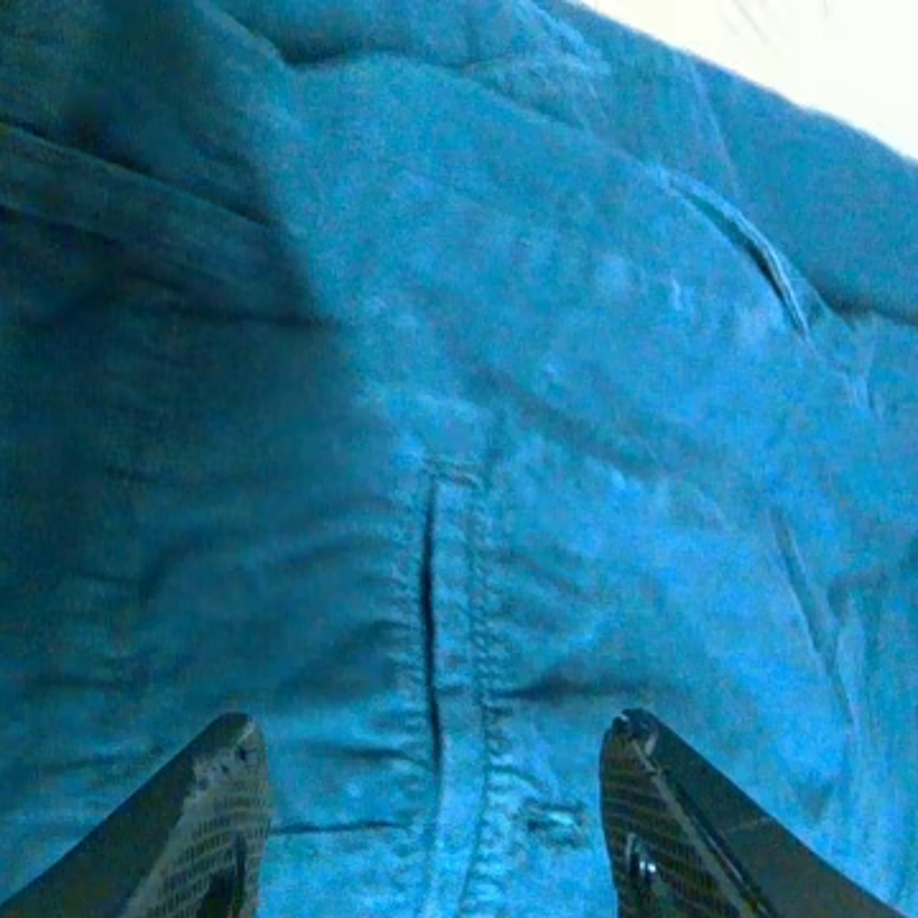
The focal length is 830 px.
gap between jaw tips and the navy cloth seen at (383, 393) (metres)? Digits only. -> 0.11
